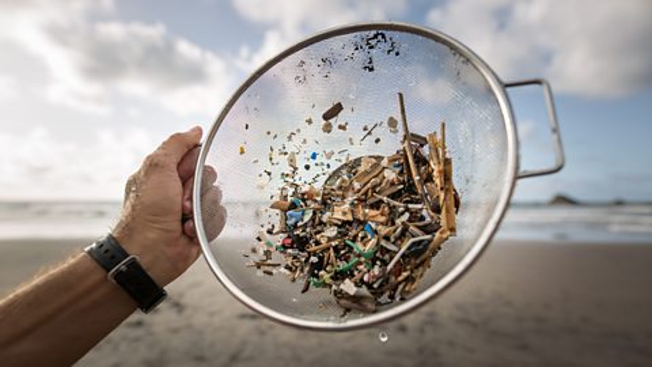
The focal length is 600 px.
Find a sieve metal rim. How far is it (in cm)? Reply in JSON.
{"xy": [470, 253], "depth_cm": 35.4}
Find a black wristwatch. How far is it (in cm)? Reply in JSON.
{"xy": [127, 272], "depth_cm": 42.9}
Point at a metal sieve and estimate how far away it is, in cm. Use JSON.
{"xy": [363, 108], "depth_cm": 49.5}
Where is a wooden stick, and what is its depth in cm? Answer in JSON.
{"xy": [412, 159], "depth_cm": 44.5}
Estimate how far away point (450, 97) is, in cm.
45.9
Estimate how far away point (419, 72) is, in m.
0.470
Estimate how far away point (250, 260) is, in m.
0.474
